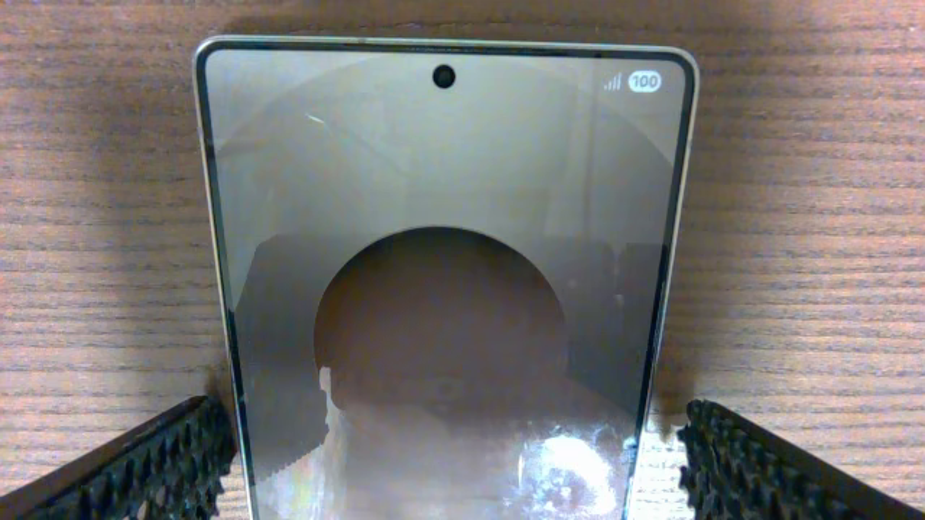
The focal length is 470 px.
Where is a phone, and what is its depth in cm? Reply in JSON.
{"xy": [444, 175], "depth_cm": 7.8}
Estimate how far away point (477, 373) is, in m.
0.091
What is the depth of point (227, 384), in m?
0.096
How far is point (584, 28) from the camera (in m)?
0.078
